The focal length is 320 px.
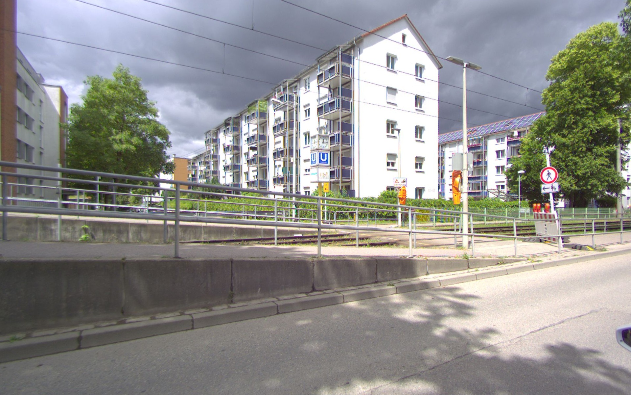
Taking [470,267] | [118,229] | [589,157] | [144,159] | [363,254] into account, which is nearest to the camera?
[363,254]

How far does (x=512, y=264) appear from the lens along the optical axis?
22.6 feet

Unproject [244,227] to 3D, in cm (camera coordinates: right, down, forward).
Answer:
(-295, 108, 1303)

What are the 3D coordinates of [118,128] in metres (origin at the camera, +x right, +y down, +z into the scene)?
(-18.29, -6.28, 29.66)

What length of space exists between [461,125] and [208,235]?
374 inches

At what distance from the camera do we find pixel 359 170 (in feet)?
87.6

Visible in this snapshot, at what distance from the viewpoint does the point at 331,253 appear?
5.42 m

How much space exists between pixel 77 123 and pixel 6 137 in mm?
5629

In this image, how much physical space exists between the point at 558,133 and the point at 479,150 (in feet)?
94.2

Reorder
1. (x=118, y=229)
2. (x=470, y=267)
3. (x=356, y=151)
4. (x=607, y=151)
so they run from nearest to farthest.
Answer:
(x=470, y=267)
(x=118, y=229)
(x=356, y=151)
(x=607, y=151)

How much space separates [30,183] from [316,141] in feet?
107

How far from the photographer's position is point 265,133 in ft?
135

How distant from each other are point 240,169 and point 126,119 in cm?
2209

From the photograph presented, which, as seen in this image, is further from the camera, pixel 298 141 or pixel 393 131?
pixel 298 141

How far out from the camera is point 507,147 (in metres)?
57.7

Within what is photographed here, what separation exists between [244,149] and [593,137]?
42116mm

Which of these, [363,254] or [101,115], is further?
[101,115]

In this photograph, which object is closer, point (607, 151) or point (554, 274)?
point (554, 274)

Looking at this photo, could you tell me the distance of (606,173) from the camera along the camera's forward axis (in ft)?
110

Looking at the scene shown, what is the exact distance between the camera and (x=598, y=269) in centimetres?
693

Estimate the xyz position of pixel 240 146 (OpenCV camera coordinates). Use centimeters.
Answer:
(-1166, -770, 4895)

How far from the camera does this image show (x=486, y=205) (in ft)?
82.6

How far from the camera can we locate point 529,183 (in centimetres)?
3493
